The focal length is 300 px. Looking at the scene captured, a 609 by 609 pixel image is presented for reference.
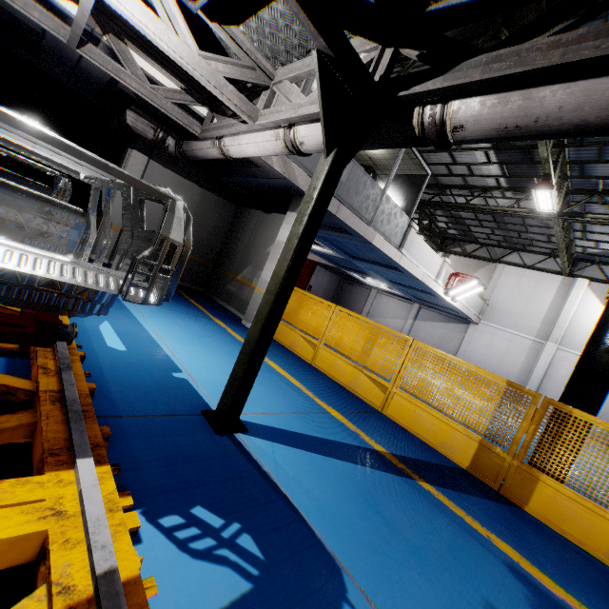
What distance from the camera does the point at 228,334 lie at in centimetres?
662

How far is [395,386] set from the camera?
5.62 meters

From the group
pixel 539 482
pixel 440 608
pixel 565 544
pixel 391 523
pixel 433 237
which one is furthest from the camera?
pixel 433 237

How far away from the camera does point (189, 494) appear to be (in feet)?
6.69

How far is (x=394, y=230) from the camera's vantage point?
10.7 metres

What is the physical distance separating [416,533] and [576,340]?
63.7 ft

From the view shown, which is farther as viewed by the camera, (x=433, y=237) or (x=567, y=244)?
(x=433, y=237)

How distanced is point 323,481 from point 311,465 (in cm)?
20

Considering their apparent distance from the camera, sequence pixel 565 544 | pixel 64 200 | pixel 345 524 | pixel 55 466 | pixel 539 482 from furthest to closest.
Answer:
pixel 64 200 > pixel 539 482 > pixel 565 544 > pixel 345 524 > pixel 55 466

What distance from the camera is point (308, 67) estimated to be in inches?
147

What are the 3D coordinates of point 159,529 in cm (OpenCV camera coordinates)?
(-82, 127, 171)

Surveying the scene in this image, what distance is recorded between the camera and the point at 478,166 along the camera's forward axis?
12938mm

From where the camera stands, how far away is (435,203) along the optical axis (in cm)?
1554

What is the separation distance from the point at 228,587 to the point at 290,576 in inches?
15.3

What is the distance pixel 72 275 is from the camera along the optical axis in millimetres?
1807

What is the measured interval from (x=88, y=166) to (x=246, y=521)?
3.08 metres

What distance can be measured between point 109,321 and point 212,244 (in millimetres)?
6665

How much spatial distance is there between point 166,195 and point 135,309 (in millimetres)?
4290

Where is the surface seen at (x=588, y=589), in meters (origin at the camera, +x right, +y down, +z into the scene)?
(2.68, 2.69, 2.88)

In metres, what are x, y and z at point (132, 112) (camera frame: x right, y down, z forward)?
(-3.54, -3.95, 6.27)

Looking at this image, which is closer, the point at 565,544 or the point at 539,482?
the point at 565,544

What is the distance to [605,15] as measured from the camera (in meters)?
6.24

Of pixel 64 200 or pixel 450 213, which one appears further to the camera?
pixel 450 213
